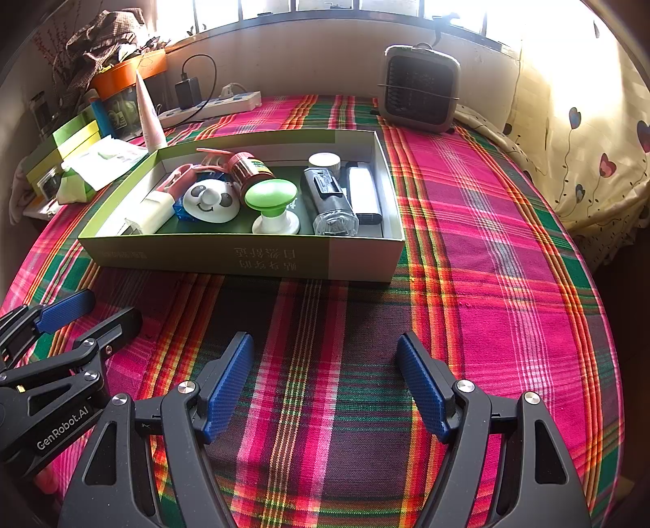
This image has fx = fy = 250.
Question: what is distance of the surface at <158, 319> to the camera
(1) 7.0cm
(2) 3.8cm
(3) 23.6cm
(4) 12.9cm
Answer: 4

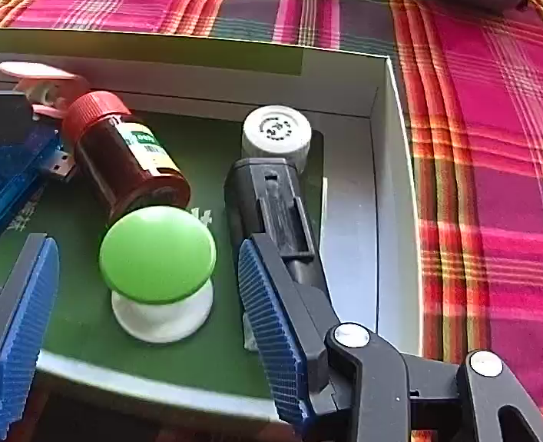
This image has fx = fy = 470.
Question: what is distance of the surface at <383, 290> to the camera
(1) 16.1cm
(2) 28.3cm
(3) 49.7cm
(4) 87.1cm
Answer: 1

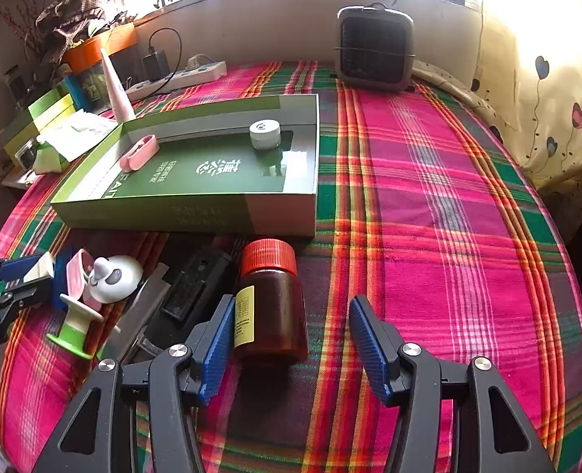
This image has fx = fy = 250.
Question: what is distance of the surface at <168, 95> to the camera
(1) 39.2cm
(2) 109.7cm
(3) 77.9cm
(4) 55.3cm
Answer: 1

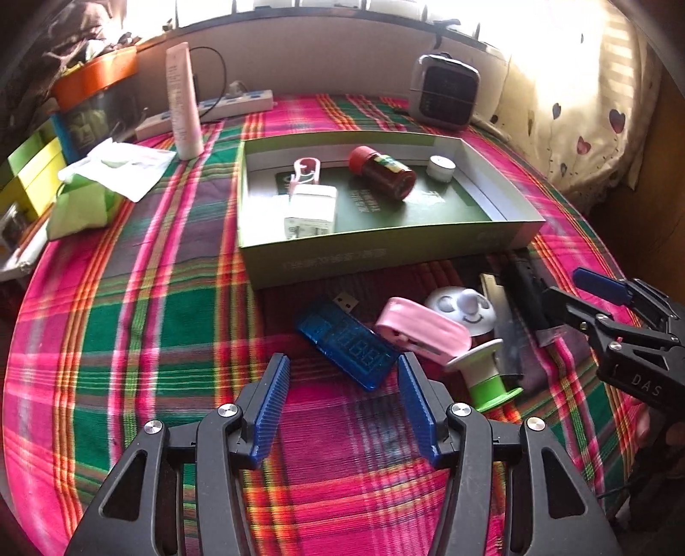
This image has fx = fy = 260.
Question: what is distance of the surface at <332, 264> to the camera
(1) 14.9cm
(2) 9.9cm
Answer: 1

